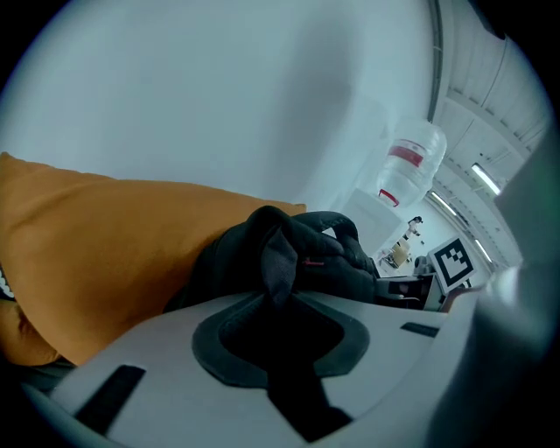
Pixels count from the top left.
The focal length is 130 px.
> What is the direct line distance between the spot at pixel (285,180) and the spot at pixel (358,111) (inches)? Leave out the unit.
15.3
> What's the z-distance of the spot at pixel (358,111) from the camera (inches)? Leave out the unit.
13.8
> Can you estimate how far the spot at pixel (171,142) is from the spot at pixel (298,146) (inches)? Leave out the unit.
12.0
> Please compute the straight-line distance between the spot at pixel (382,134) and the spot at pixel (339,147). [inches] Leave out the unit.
16.1
